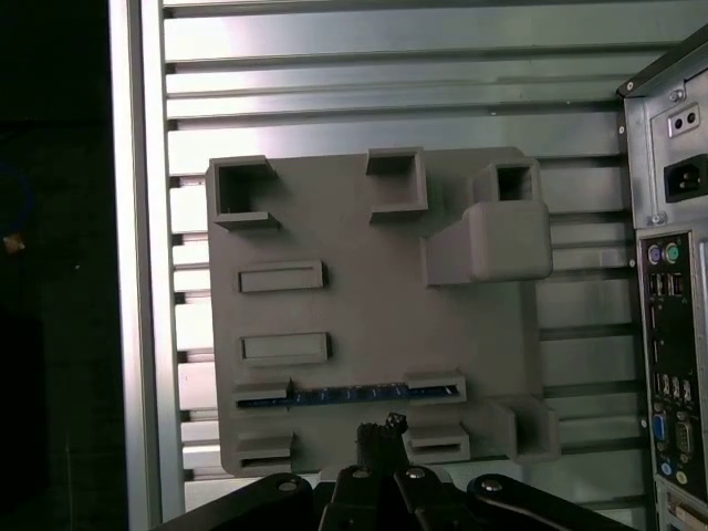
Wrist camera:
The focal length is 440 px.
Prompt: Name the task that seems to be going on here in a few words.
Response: Robotic computer part assembly

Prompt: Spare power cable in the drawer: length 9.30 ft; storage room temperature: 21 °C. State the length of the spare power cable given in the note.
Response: The spare power cable is 9.30 ft long.

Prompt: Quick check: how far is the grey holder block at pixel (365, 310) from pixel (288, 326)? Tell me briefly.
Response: Straight-line distance, the grey holder block at pixel (365, 310) to pixel (288, 326): 0.052 m.

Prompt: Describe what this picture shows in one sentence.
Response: A dark gripper reaches over a grey fixture with raised holders and a thin blue strip slotted into it, on a ribbed metal surface beside a computer's rear port panel.

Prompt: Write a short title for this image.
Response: Gripper Above a Grey Fixture

